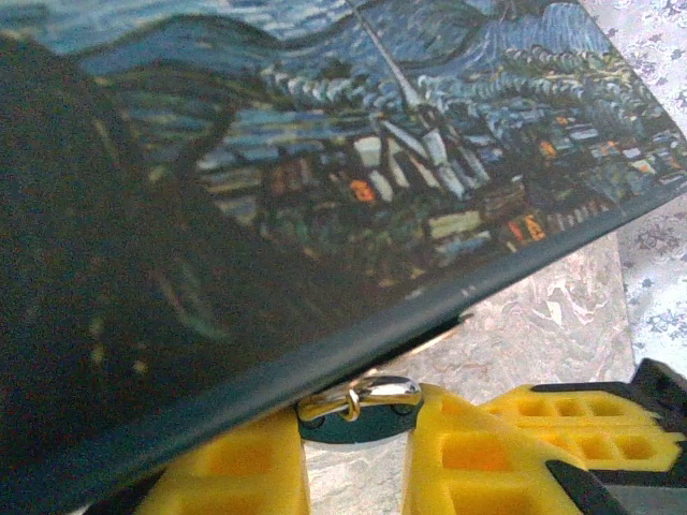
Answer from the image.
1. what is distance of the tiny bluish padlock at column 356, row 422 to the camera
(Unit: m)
0.076m.
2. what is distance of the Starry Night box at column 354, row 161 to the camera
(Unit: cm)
Depth: 7.2cm.
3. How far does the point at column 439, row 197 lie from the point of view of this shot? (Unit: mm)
Around 79mm.
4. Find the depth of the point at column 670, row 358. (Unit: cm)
It's about 56.1cm away.
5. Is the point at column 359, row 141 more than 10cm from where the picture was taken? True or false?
false
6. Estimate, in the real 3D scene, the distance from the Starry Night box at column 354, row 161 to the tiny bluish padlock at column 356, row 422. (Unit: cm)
Around 4.6cm.
